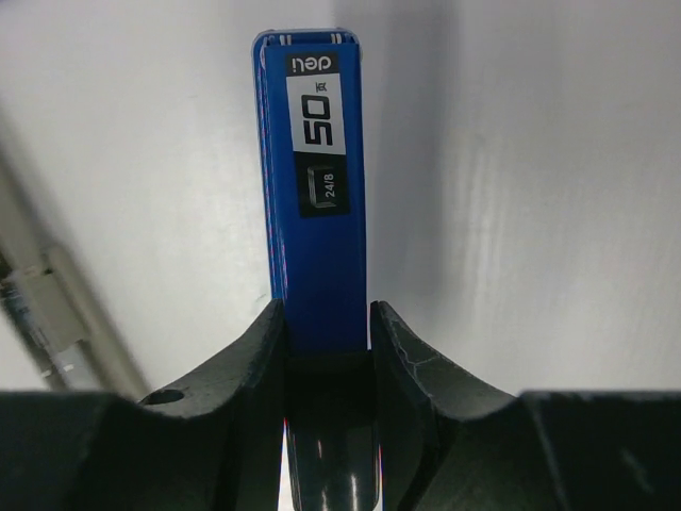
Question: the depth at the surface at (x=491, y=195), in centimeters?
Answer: It's 19.1 cm away.

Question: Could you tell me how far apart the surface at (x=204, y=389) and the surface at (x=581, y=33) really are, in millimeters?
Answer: Somewhere around 174 mm.

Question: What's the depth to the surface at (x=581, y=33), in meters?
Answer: Estimated at 0.165 m.

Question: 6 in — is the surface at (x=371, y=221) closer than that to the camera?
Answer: no

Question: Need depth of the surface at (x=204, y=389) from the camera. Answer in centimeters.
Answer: Around 7.7 cm.

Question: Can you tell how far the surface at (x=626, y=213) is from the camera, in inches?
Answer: Maybe 7.3 in.

